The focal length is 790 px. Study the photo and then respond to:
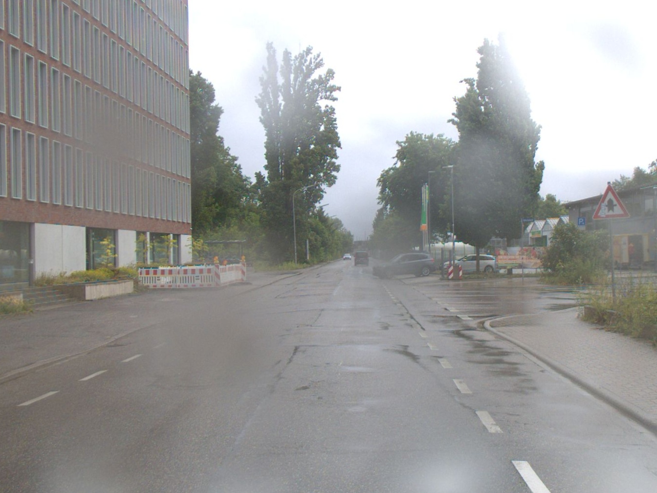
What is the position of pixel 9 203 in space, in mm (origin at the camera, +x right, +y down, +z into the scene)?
(-13632, -1747, 34764)

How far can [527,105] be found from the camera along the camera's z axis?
48.3m

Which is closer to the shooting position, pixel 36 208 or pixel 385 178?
pixel 36 208

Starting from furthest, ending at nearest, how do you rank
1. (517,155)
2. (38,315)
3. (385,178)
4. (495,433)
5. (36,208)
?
(385,178)
(517,155)
(36,208)
(38,315)
(495,433)

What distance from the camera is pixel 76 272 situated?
4185 cm

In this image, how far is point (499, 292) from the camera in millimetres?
39115

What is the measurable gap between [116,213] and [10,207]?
12803 millimetres

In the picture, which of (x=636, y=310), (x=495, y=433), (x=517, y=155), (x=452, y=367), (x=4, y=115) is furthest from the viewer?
(x=517, y=155)

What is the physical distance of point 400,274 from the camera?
54029 mm

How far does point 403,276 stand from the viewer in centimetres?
5418

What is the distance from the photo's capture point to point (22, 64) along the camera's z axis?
36.1 metres

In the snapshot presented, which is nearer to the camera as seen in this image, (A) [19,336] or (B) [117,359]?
(B) [117,359]

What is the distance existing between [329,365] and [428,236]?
54141 mm

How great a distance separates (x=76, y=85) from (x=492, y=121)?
2335 cm

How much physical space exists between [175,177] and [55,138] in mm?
20684

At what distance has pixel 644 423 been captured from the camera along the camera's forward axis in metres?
7.43

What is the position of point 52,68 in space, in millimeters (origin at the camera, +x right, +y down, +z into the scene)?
(-13365, -8247, 39340)

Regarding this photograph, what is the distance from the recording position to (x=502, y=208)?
4631cm

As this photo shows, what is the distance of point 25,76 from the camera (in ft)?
120

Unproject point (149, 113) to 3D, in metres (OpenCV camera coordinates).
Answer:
(-12.00, -8.47, 53.89)

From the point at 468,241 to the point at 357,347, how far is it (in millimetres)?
46834

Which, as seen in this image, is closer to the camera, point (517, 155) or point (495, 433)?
point (495, 433)

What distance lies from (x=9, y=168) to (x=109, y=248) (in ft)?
25.2
